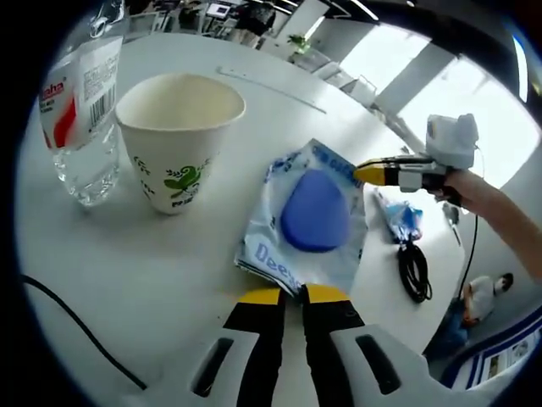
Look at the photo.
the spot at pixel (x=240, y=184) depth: 159 mm.
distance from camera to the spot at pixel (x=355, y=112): 679 mm.
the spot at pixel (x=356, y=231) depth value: 196 mm.
